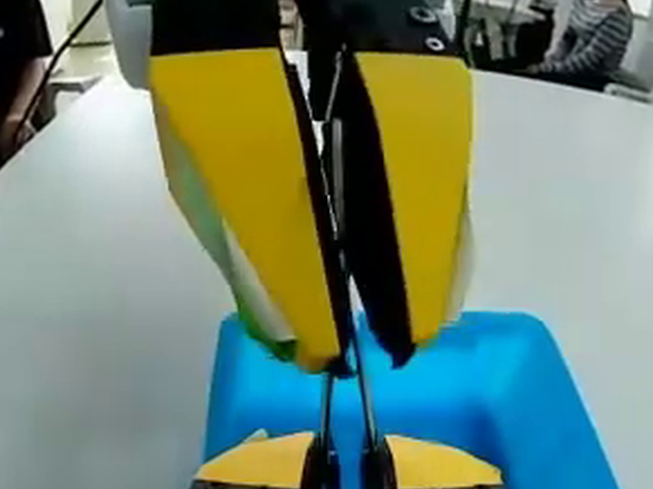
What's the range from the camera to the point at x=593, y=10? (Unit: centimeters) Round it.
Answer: 163
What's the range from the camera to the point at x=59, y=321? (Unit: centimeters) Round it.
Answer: 22
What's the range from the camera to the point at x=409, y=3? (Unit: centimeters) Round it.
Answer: 9
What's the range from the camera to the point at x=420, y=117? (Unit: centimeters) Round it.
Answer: 7
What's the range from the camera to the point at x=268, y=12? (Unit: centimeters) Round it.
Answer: 8
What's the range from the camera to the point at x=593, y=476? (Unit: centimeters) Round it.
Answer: 12
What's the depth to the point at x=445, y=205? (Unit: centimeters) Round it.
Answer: 7
